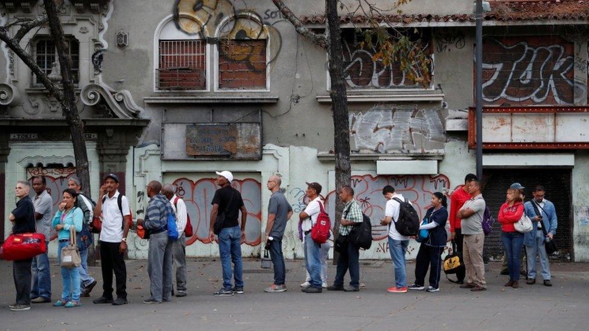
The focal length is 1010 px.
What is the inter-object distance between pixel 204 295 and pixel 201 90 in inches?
324

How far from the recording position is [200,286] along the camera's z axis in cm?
1702

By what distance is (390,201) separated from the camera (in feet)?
50.6

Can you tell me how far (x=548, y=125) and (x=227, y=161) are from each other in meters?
7.12

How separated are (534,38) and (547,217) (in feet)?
21.6

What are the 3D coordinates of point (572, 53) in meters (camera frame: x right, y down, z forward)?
(6.12, -2.47, 22.14)

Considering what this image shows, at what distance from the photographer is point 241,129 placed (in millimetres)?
22703

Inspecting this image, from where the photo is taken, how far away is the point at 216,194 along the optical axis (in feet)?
49.6

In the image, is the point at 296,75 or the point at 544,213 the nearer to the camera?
the point at 544,213

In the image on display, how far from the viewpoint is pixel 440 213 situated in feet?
51.2

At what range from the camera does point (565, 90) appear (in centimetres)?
2220

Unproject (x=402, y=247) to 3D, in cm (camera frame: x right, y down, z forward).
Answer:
(166, 126, 1545)

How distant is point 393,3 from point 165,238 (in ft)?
33.7

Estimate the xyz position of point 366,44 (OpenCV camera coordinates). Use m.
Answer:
(1.58, -2.64, 22.05)

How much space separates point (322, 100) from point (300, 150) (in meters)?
1.23

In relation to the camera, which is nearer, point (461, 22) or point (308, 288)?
point (308, 288)

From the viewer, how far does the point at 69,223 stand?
13.7 m

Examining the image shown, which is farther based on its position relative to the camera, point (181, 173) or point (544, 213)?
point (181, 173)

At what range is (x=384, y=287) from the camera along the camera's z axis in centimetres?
1659

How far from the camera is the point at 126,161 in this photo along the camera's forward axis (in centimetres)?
2303

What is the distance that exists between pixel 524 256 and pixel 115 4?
35.9 ft
